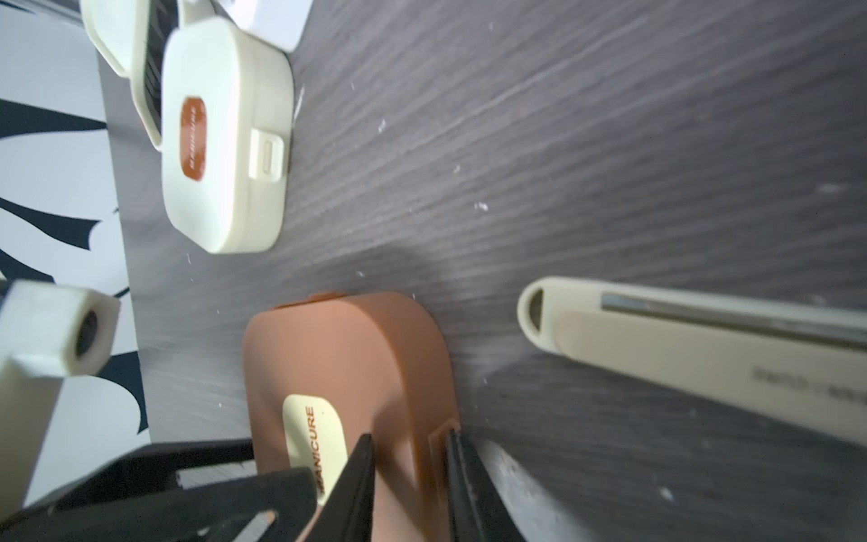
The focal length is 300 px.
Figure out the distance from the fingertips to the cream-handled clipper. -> 83 mm
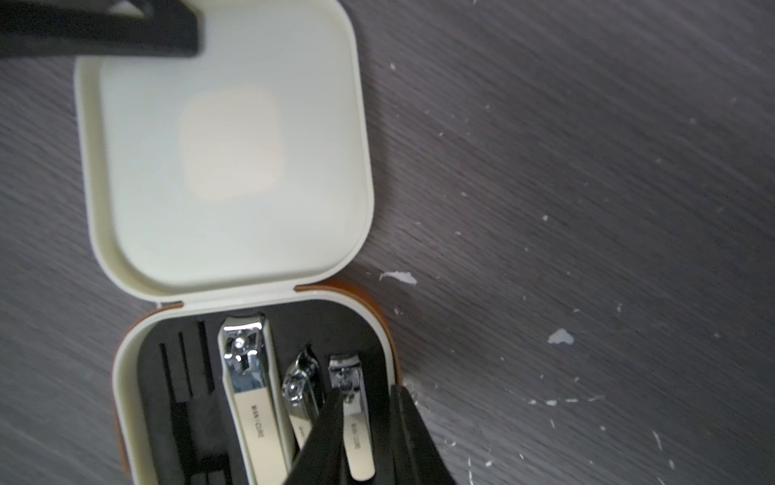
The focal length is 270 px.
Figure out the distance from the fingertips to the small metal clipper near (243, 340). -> 53 mm
